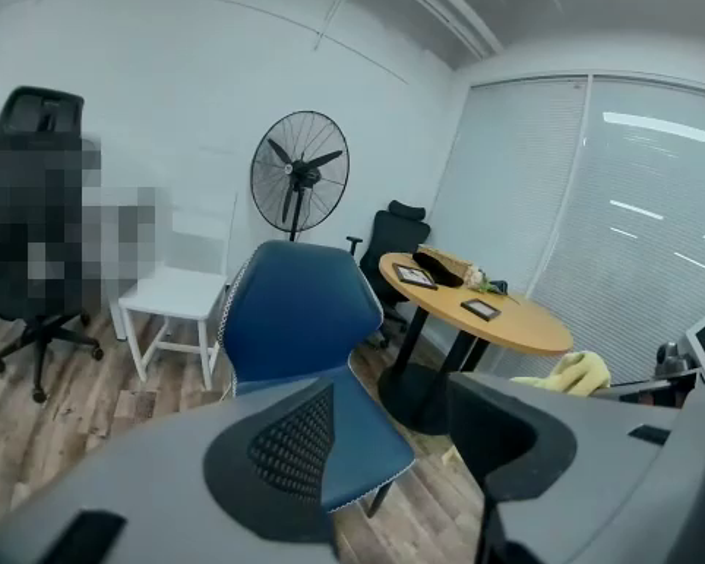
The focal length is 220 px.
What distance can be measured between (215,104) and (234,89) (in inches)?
6.23

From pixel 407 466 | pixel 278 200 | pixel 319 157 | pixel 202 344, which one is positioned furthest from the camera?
pixel 278 200

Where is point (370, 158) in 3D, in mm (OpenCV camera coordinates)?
(130, -1034, 1689)

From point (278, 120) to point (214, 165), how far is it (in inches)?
21.25

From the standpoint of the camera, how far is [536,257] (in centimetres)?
109.7

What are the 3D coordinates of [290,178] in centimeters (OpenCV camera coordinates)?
(-41.1, -65.2, 133.1)

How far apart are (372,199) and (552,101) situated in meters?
1.620

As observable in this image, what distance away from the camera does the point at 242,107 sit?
3.933ft

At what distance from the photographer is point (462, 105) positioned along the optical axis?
1509 mm

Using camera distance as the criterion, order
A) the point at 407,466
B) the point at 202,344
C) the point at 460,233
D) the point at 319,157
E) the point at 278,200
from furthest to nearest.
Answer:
the point at 460,233 → the point at 278,200 → the point at 319,157 → the point at 202,344 → the point at 407,466

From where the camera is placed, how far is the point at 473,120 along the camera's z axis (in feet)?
4.760

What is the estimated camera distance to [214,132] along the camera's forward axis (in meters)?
1.208

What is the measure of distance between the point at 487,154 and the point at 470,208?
46.4 centimetres

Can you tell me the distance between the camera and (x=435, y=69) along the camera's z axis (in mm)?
1475

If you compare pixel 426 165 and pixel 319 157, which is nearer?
pixel 319 157

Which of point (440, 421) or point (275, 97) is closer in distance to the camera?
point (440, 421)

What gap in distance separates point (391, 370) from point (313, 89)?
6.678 feet

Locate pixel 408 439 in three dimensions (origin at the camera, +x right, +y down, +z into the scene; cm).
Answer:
(24.5, 75.8, 91.4)

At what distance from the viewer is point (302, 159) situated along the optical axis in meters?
1.288

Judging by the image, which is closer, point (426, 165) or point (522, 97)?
point (522, 97)

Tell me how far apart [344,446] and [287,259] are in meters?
0.486

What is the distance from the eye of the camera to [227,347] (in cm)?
48.2

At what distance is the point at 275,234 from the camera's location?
1.685 metres
